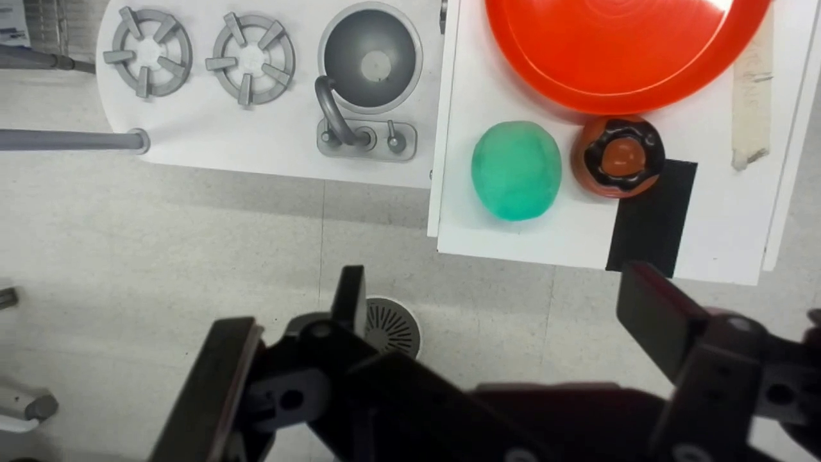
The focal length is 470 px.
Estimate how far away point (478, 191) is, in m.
0.322
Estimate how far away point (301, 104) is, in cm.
73.7
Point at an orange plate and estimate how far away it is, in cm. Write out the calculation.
Location: (616, 58)
Edge pixels: (505, 58), (737, 58)
Span in pixels = 737 - 505 = 232 px
Real span ≈ 14.9 cm
Depth = focal length × real span / span in pixels = 470 × 14.9 / 232 = 30.2 cm
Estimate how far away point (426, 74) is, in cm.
71.3
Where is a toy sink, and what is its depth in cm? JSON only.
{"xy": [371, 54], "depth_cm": 74.6}
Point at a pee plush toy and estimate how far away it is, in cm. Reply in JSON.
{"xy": [516, 169], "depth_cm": 30.4}
